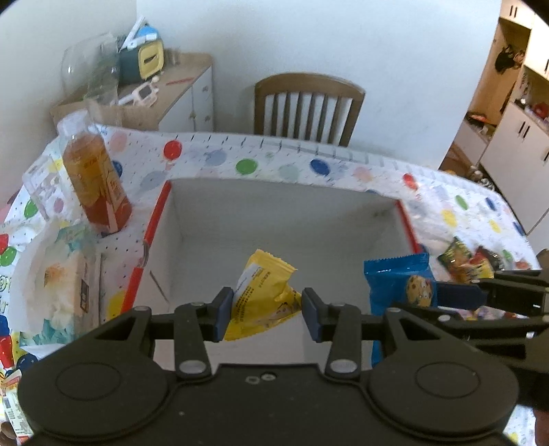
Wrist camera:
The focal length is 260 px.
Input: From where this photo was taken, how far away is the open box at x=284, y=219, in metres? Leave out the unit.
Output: 0.31
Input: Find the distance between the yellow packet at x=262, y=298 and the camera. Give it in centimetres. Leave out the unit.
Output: 13
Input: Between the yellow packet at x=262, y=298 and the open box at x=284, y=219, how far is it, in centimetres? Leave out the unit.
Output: 19
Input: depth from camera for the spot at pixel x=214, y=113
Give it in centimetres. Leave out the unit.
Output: 110
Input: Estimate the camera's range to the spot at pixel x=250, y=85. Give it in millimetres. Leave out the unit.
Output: 984
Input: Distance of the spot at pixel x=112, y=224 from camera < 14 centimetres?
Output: No
